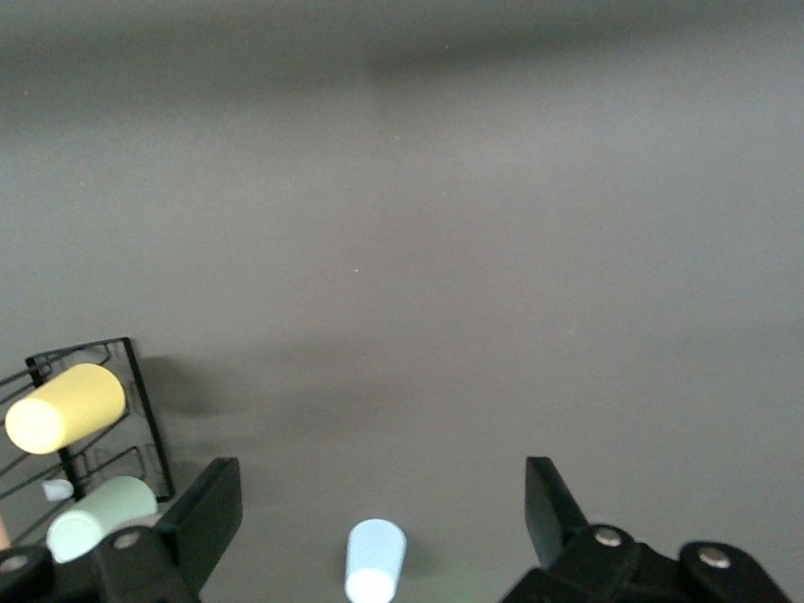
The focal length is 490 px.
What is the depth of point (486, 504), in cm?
64.5
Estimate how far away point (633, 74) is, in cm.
52.6
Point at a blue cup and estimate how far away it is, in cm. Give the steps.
Location: (373, 560)
Edge pixels: (345, 559), (402, 563)
Size in the image = √((402 - 345)² + (563 - 559)²) = 57 px
Real size ≈ 7.1 cm
Depth = focal length · real size / size in the image = 490 · 7.1 / 57 = 61.0 cm
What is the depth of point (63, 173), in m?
0.568
